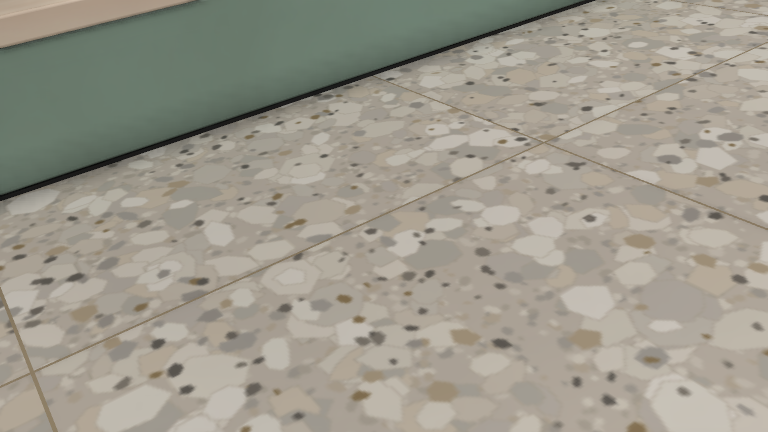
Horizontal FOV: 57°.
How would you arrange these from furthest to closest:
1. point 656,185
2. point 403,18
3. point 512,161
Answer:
1. point 403,18
2. point 512,161
3. point 656,185

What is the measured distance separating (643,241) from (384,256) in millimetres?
170

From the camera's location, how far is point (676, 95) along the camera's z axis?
0.66 m

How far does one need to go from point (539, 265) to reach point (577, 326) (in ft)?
0.20

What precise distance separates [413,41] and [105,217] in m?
0.41

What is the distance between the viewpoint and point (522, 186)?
0.54 m

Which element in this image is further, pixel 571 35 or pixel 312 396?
pixel 571 35

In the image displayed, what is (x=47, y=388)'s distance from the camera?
400 millimetres

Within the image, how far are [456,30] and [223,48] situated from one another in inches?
11.60

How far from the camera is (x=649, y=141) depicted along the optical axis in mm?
584

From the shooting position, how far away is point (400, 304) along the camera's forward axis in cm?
43.2

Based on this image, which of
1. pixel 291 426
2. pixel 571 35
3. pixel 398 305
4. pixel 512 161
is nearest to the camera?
pixel 291 426

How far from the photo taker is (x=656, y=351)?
37.4 centimetres

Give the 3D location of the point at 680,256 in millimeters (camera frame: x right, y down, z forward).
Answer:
(186, 25, 444)

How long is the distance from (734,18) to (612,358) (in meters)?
0.63

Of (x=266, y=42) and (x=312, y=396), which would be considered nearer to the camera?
(x=312, y=396)

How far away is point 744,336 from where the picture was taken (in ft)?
1.24

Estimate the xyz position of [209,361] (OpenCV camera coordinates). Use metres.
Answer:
(-0.100, 0.083, 0.405)

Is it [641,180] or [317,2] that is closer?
[641,180]

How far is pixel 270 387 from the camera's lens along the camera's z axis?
382mm

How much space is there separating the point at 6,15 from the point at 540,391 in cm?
50.0

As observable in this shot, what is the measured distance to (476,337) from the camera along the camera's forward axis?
1.308 feet

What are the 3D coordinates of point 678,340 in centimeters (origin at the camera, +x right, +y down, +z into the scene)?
(15.8, 6.7, 38.0)
